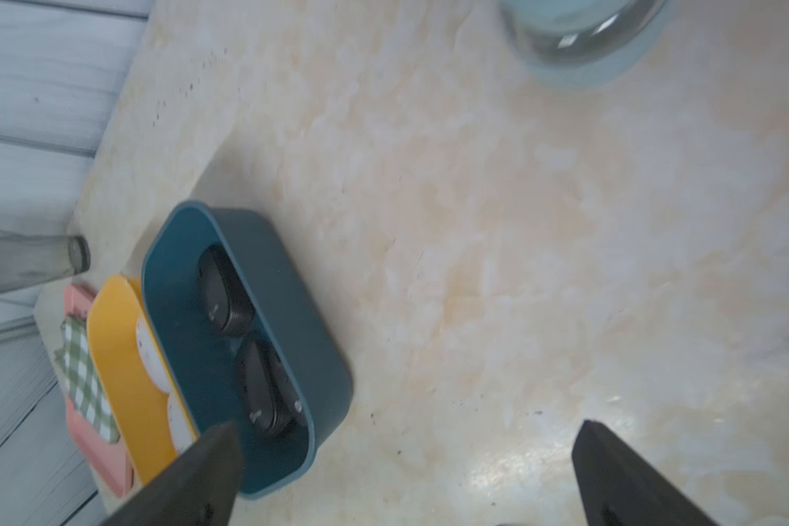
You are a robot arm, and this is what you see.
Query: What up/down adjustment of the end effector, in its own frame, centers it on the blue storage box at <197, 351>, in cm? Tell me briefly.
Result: Move 18.1 centimetres down.
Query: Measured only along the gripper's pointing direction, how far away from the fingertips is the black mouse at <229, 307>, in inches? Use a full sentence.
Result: Only counting the approach direction, the black mouse at <229, 307> is forward of the fingertip plane by 8.4 inches.
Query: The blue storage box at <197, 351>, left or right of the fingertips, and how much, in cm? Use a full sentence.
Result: The horizontal offset in the image from the tool tip to the blue storage box at <197, 351> is 22.0 centimetres left.
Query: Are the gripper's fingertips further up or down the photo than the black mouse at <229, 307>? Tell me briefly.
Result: In the photo, the gripper's fingertips appear further down.
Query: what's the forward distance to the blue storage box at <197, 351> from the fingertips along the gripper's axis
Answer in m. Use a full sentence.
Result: Measured along the approach axis, the fingertips are short of the blue storage box at <197, 351> by 0.208 metres.
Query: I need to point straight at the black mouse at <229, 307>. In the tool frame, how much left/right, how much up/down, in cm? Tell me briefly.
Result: It's 17.9 centimetres left and 13.3 centimetres down.
